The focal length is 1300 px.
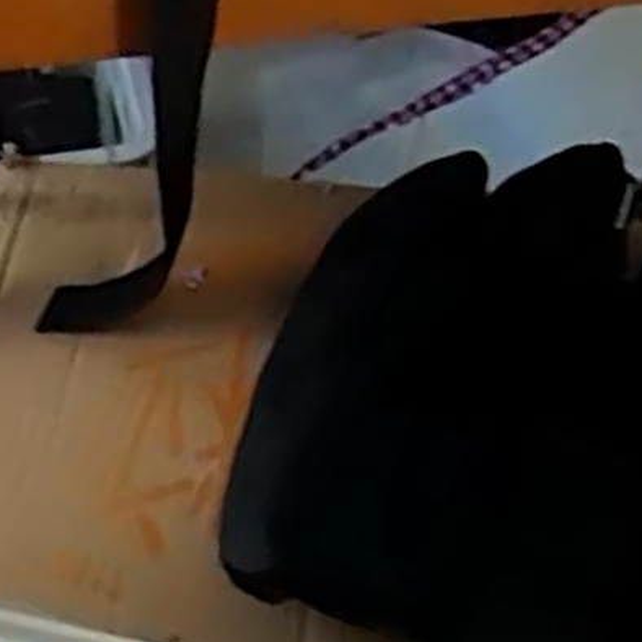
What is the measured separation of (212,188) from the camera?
748 mm

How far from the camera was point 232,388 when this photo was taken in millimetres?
633

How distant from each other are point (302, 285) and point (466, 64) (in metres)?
0.49

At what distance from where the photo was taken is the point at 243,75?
116.3 cm

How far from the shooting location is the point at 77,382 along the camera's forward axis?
0.65 metres

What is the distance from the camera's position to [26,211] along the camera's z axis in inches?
28.54

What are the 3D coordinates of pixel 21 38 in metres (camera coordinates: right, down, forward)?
(-0.124, -0.118, 0.530)

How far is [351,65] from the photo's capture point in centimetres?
111.5

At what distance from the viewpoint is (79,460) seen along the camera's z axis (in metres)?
0.63

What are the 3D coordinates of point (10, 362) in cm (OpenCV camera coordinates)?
(-15.9, 2.1, 66.4)

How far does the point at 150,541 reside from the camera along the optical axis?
1.963 feet

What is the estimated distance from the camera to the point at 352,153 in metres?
1.02

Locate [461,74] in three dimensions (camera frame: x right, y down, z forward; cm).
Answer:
(11.4, -20.0, 104.4)
